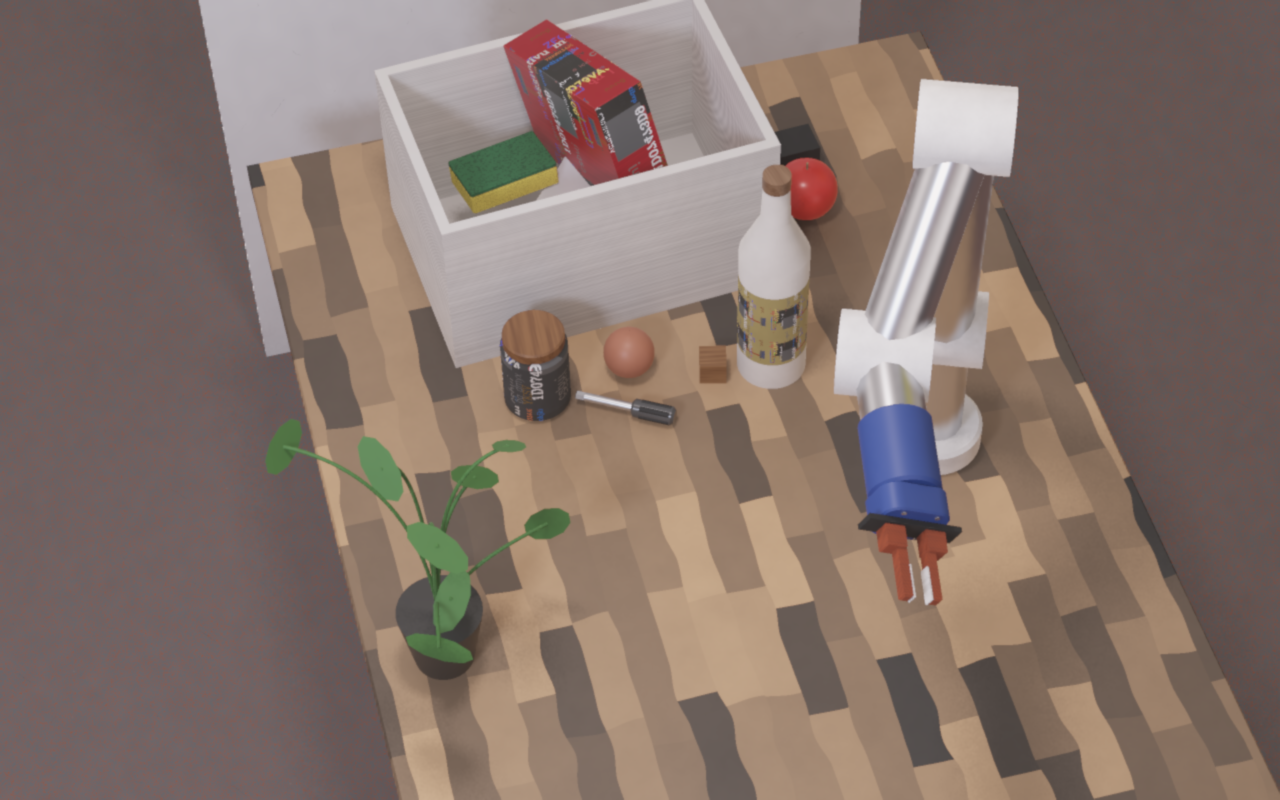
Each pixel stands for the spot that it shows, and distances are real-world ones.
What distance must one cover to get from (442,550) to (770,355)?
593mm

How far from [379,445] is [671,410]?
54.3 centimetres

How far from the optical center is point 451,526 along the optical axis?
2.974 m

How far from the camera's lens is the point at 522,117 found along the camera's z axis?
321.1cm

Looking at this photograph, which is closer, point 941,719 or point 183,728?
point 941,719

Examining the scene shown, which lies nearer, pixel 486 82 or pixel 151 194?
pixel 486 82

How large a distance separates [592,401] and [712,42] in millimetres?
426

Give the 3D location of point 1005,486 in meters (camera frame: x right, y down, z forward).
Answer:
(0.390, 0.092, 2.995)

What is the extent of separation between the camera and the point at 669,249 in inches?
121.31

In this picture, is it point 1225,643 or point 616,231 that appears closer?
point 616,231

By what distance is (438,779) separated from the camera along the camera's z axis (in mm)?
2779

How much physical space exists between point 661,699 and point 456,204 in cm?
72.1

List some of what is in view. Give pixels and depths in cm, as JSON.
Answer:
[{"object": "ball", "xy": [628, 352], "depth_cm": 305.5}, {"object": "jar", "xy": [535, 365], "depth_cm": 298.6}]

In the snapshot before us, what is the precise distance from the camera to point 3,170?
419.8 cm

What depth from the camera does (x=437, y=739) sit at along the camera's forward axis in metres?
2.808

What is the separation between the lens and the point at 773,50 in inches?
147.86

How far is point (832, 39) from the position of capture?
3.769 m

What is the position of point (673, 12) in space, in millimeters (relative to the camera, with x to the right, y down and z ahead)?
(38, -438, 3166)
